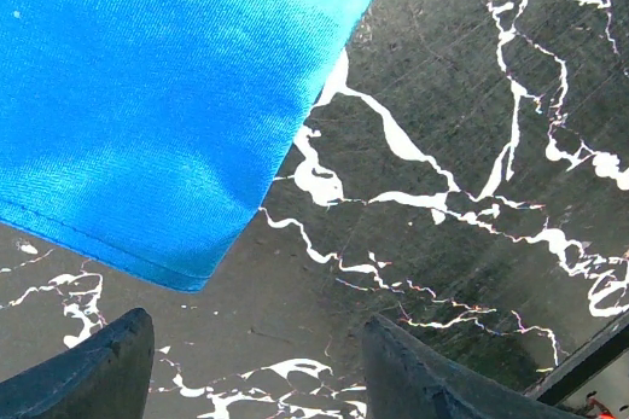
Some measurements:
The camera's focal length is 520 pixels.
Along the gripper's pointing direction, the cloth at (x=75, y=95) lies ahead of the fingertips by 3 cm.
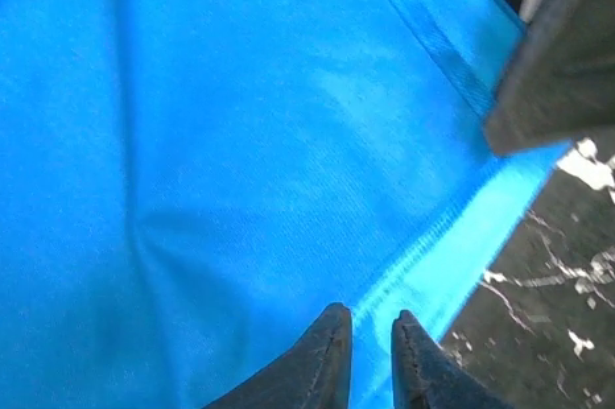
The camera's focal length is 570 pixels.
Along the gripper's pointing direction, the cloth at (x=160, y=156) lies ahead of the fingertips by 6 cm.
